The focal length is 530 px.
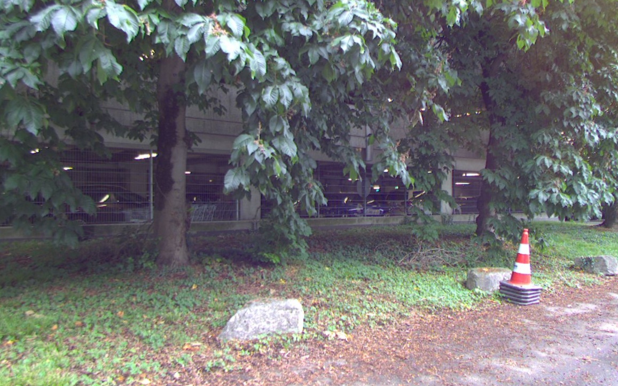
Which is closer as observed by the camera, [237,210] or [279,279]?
[279,279]

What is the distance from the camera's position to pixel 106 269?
6.58m

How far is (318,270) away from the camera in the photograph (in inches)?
297

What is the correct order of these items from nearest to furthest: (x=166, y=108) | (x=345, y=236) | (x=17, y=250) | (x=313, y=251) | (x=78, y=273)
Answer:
1. (x=78, y=273)
2. (x=166, y=108)
3. (x=17, y=250)
4. (x=313, y=251)
5. (x=345, y=236)

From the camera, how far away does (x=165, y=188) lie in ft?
23.3

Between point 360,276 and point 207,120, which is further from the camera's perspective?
point 207,120

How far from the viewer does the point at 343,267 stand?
8.02 m

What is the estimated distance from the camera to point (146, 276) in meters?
6.43

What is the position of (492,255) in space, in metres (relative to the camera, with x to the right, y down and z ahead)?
(3.50, 1.15, 10.05)

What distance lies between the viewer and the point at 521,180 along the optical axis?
882 centimetres

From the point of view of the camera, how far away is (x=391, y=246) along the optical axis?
10410 mm

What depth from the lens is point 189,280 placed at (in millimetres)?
6417

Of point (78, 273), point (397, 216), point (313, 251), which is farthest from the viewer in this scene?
point (397, 216)

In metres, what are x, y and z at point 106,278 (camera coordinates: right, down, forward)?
(-2.37, 0.97, 6.23)

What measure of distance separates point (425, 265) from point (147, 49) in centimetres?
660

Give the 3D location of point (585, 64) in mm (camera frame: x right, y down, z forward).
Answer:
(5056, -2253, 9631)

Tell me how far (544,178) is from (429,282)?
253cm

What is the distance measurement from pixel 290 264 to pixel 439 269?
8.29 feet

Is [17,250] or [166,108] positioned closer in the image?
[166,108]

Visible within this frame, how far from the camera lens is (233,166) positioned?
148 inches

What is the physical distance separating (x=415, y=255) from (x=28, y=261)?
591cm

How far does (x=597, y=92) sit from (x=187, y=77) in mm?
7837

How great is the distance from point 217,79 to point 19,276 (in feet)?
13.2
